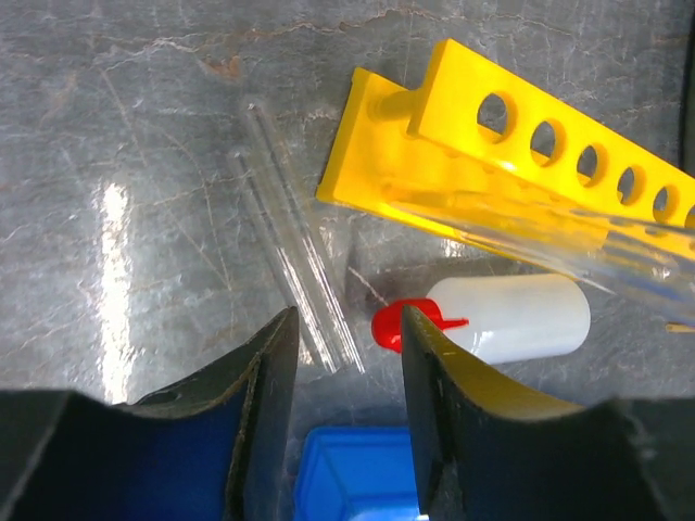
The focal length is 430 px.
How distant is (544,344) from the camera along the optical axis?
283 millimetres

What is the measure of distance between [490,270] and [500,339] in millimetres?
66

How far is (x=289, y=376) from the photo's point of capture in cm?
12.2

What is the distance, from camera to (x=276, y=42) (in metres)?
0.226

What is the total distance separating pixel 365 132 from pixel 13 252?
0.620ft

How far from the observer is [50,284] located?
8.44 inches

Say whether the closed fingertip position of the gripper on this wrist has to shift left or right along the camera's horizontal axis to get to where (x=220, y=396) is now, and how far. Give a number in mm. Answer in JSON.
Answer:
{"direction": "left", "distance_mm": 21}

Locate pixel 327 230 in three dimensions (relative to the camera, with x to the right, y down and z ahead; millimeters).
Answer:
(-16, -19, 262)

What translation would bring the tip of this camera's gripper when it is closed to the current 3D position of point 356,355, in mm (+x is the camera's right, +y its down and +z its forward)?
(4, 45, 142)

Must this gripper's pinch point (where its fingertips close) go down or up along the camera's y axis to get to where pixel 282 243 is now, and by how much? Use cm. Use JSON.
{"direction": "up", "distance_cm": 2.9}

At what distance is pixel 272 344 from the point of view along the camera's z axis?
10.4cm

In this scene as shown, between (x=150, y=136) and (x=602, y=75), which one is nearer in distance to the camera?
(x=150, y=136)

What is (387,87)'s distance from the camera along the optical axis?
0.781 ft

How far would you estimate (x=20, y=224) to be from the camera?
0.668ft

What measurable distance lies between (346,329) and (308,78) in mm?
156

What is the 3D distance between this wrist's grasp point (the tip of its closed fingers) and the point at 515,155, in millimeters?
108

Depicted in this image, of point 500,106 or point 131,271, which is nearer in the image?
point 131,271

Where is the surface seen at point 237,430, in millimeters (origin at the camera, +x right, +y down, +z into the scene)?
(-19, 28, 69)

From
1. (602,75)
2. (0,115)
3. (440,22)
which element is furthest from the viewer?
(602,75)

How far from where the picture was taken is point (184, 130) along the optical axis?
22.0cm

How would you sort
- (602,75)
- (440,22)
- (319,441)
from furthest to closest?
(602,75) → (319,441) → (440,22)

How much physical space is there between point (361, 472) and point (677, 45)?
397mm

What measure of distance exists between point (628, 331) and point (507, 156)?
0.302 meters

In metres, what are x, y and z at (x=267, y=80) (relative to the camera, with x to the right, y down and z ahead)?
(-0.047, -0.098, 0.229)

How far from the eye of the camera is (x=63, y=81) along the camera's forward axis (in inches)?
7.74

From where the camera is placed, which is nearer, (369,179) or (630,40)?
(369,179)

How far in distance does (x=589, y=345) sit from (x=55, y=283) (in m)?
0.405
